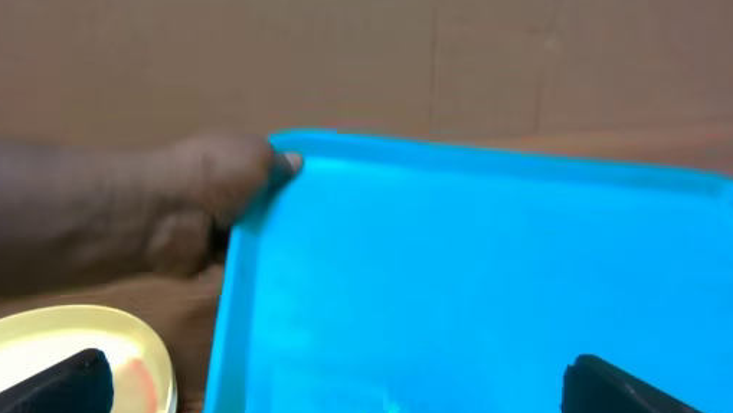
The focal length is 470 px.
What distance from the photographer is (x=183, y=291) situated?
37.1 centimetres

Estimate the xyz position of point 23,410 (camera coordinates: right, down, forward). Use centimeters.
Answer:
(-5.1, 3.1, 6.6)

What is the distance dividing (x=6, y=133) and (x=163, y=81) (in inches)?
8.74

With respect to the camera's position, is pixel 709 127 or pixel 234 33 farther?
pixel 709 127

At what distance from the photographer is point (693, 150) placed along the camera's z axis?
59.1 centimetres

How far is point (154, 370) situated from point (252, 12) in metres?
0.43

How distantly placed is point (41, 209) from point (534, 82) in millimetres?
581

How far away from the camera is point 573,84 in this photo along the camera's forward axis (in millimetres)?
629

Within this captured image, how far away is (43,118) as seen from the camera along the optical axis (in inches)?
22.53

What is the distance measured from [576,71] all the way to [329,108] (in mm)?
325

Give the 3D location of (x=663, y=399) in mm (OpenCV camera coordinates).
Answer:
(46, 30, 75)

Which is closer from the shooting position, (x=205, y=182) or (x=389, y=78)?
(x=205, y=182)

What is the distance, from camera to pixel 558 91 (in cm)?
63.1

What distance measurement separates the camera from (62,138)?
586 millimetres

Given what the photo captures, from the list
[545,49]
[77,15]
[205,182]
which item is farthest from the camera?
[545,49]

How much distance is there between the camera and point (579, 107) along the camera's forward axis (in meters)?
0.65

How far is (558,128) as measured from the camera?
656 mm

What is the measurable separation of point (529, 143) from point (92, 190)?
53.9 cm

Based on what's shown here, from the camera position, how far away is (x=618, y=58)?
619 millimetres

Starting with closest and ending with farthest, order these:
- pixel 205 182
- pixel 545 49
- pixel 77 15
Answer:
pixel 205 182 → pixel 77 15 → pixel 545 49

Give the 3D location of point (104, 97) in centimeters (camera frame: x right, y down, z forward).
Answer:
(-33.0, -13.8, 56.9)

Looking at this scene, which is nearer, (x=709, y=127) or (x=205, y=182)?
(x=205, y=182)

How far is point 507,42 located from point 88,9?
50.3 cm
